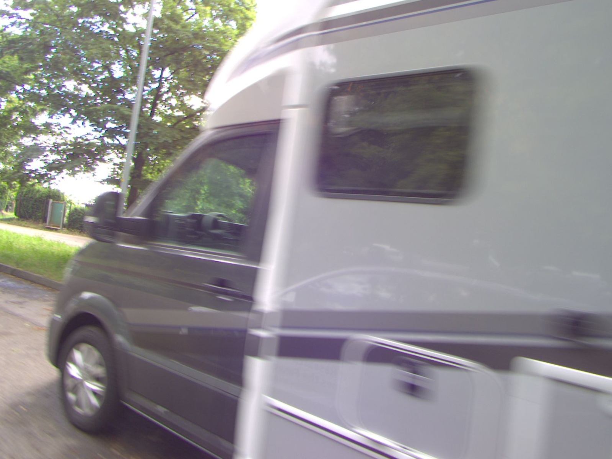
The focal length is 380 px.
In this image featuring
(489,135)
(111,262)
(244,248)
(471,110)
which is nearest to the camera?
(489,135)

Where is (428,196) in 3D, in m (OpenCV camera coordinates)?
(0.45, -0.12, 1.40)

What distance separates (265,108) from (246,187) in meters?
0.44

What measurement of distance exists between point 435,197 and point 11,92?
1220 cm

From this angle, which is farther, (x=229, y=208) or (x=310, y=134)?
(x=229, y=208)

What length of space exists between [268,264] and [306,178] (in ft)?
1.59

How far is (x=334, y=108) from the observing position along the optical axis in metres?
1.75

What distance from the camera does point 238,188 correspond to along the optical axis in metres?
2.14

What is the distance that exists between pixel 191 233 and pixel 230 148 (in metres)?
0.74

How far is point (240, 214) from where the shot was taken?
2.31 meters

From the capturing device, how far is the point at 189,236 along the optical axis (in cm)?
247

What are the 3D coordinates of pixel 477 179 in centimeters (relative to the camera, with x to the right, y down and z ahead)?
(65, -18, 145)

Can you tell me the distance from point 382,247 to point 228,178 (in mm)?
1124

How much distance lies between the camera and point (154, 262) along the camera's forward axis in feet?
7.77

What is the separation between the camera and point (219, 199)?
2.27m

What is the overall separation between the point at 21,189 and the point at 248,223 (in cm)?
918

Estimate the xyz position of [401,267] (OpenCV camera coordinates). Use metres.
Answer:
(0.40, 0.15, 1.57)

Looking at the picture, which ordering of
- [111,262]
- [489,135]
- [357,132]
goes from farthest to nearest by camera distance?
[111,262] → [357,132] → [489,135]

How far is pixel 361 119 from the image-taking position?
1.79m

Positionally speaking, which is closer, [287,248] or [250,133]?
[287,248]

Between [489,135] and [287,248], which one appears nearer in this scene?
[489,135]

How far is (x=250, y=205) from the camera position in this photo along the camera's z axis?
6.70ft

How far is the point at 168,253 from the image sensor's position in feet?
7.77
